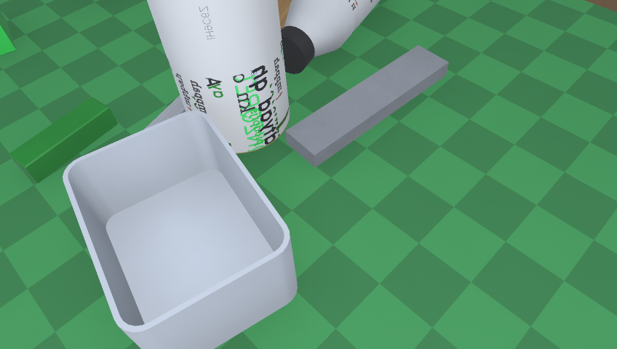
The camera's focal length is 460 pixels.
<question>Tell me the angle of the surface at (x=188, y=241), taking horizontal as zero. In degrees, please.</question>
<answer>0°</answer>
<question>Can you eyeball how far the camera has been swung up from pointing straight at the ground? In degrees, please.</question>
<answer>39°</answer>
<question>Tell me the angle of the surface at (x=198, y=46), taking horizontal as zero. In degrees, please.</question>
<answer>90°</answer>
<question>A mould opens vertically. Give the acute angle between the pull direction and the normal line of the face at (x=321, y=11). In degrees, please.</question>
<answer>35°</answer>
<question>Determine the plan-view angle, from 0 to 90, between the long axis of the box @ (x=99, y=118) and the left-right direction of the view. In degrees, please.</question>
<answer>53°</answer>
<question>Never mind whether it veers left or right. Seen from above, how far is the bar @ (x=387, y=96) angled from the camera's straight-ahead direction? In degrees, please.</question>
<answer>52°</answer>
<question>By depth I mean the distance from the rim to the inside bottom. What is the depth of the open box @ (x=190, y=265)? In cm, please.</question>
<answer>4.8 centimetres</answer>
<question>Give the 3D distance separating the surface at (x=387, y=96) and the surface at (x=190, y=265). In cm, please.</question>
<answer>16.4 centimetres</answer>
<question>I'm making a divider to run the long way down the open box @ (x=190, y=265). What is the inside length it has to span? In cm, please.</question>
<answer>9.9 centimetres</answer>
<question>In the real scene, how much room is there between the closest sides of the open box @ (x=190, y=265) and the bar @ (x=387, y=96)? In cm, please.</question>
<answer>4.4 centimetres</answer>
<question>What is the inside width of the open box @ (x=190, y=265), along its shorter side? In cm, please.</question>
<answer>7.3 centimetres</answer>
